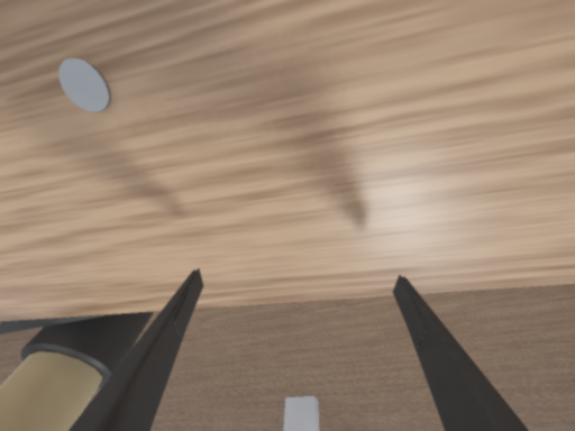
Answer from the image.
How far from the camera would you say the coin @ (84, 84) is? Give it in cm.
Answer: 11.4 centimeters.
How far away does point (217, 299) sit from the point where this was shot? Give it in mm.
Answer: The depth is 198 millimeters.
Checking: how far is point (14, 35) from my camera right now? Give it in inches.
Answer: Looks like 4.2 inches.
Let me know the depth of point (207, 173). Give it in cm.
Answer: Roughly 13.7 centimeters.
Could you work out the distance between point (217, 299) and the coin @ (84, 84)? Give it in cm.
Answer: Approximately 16.1 centimeters.
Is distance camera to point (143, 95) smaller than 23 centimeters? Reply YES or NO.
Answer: YES
